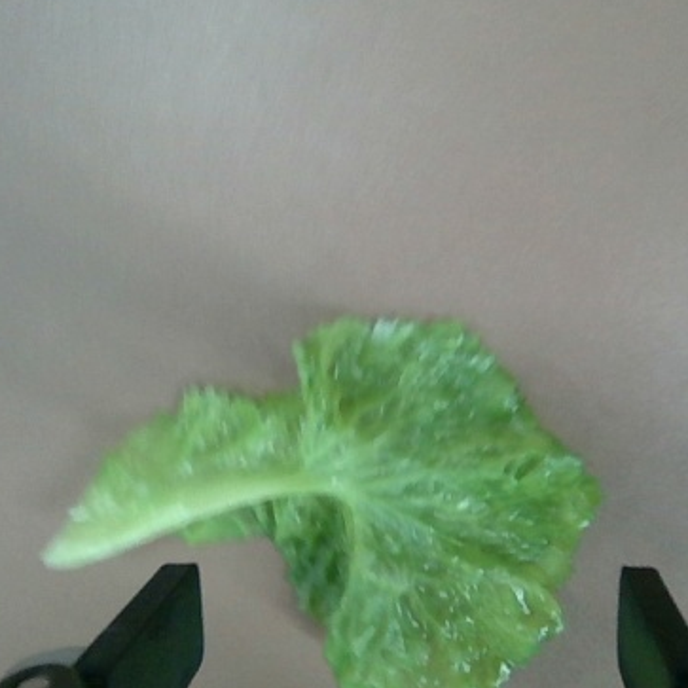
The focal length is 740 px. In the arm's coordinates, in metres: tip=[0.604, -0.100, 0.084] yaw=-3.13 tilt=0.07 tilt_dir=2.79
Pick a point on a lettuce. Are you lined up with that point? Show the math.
Lettuce: at (395, 505)
Spot straight below the gripper: (409, 495)
Offset right in the image ≈ -0.004 m
Offset up in the image ≈ -0.003 m
Image right, in the arm's axes = (cos(yaw), sin(yaw)) = (cos(-3.13), sin(-3.13)) = (-1.000, -0.012)
Image up, in the arm's axes = (-sin(yaw), cos(yaw)) = (0.012, -1.000)
Move = offset right · image right + offset up · image up = -0.004 · (-1.000, -0.012) + (-0.003) · (0.012, -1.000) = (0.004, 0.003) m
New position = tip + move = (0.604, -0.100) + (0.004, 0.003) = (0.608, -0.097) m
Distance to move = √(0.004² + 0.003²) = 0.005 m
Lined up (within 0.02 m)? 0.005 < 0.02, so yes
